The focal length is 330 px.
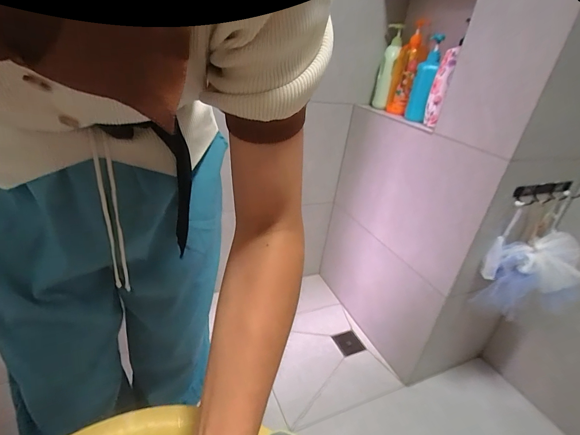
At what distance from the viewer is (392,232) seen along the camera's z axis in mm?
1069

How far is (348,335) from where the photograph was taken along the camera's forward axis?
1268mm

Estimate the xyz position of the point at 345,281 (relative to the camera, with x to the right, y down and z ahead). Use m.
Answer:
(0.227, 0.258, 1.322)

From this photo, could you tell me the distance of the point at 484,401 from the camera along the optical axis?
1.02 m

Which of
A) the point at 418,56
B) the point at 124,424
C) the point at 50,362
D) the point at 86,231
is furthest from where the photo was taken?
the point at 418,56

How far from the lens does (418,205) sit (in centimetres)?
94.5

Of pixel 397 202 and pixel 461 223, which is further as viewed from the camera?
pixel 397 202

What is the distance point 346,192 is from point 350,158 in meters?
0.14

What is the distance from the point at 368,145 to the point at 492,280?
22.66 inches

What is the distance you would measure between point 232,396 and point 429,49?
1030 mm

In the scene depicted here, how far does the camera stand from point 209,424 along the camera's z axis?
242 millimetres

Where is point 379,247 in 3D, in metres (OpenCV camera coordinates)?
(0.312, 0.106, 1.140)

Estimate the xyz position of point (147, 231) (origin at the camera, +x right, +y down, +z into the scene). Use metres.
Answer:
(-0.195, 0.018, 0.445)

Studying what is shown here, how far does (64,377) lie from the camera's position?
1.606 ft

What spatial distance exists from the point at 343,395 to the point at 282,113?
3.512 ft

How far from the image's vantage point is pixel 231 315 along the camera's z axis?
27.8cm

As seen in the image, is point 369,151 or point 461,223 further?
point 369,151

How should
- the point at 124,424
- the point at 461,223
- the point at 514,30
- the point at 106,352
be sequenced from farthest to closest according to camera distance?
1. the point at 461,223
2. the point at 514,30
3. the point at 106,352
4. the point at 124,424

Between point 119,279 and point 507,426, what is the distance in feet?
3.69

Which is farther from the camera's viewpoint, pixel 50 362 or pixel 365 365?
pixel 365 365

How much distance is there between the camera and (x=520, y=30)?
0.66 m

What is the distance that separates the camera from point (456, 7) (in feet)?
2.82

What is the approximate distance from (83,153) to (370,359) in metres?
1.12
